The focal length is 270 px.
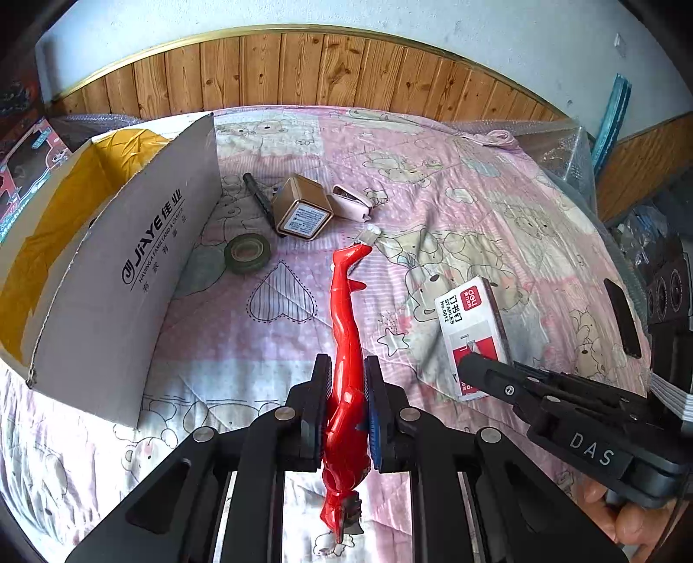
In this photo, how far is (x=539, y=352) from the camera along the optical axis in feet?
0.767

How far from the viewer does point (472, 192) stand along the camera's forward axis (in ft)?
1.297

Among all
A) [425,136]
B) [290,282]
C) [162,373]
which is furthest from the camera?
[425,136]

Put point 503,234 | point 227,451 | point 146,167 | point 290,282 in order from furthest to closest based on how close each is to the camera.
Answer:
point 503,234, point 290,282, point 146,167, point 227,451

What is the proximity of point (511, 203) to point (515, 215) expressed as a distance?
0.039m

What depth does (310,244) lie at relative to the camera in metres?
0.276

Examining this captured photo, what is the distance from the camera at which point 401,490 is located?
15.2cm

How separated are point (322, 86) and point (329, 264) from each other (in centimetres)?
48.4

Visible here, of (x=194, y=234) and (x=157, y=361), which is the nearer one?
(x=157, y=361)

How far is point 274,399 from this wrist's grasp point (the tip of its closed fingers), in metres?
0.086

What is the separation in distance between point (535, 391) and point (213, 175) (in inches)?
14.23

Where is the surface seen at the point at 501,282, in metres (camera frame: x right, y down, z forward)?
(0.189, -0.013, 0.285)

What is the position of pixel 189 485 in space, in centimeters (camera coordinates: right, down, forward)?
(-3.9, 4.8, 4.4)

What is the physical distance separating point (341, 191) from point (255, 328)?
20.4 cm

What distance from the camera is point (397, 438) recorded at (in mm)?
72

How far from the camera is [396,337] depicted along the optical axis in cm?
22.6

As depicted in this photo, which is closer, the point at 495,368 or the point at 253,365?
the point at 495,368

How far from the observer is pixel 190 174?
20.6 cm

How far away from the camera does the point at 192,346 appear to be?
0.194 metres

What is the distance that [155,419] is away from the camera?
0.153 meters

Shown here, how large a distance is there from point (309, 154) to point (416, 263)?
258mm

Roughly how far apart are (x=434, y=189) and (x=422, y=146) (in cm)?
18.0

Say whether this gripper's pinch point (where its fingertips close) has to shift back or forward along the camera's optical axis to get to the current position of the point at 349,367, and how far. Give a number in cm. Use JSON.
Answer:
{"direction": "back", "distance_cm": 3.0}

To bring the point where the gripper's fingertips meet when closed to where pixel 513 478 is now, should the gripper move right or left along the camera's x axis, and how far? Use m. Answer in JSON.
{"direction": "right", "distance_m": 0.047}

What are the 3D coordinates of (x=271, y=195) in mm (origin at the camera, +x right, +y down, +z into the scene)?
(-94, -123, 313)

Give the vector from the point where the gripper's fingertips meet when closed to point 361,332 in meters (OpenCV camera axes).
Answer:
(0.014, -0.001, 0.095)
